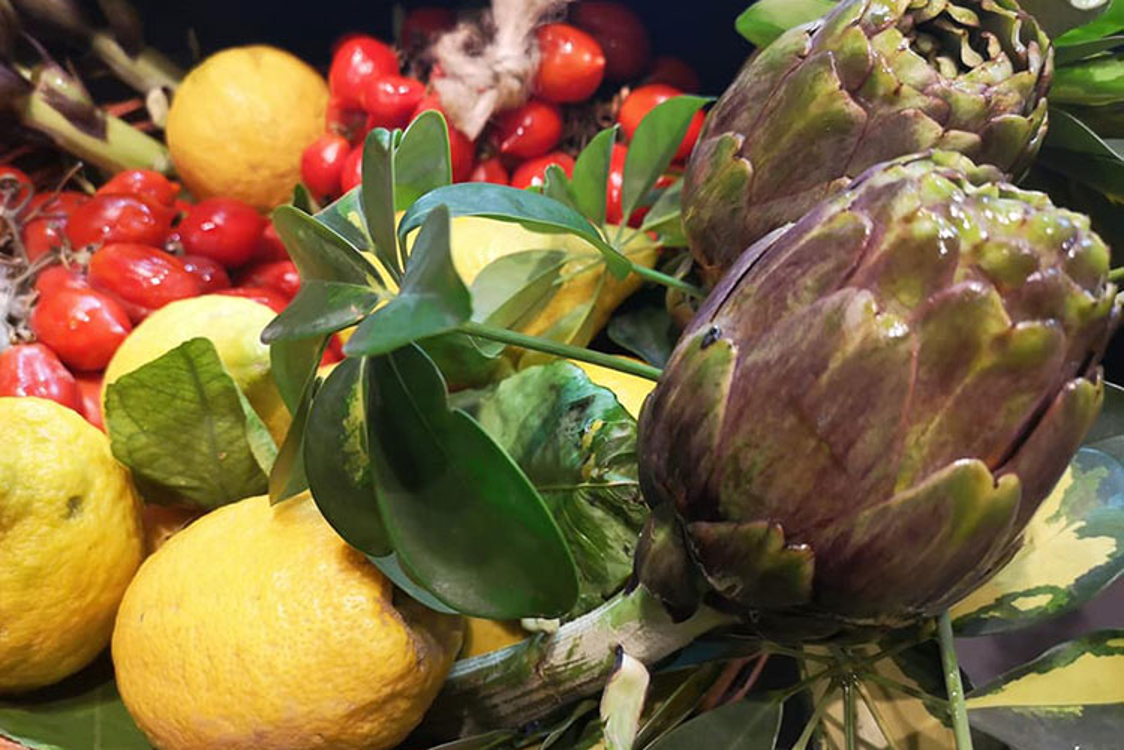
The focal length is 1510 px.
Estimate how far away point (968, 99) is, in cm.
40.8
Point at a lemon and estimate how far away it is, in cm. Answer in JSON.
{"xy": [227, 341], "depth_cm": 47.1}
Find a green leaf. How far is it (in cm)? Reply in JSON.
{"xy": [460, 501], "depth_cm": 36.2}
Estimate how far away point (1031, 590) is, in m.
0.416
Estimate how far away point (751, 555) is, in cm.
34.0
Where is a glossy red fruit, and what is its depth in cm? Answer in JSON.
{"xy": [141, 278], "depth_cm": 57.1}
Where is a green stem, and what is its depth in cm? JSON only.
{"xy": [559, 350], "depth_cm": 40.6}
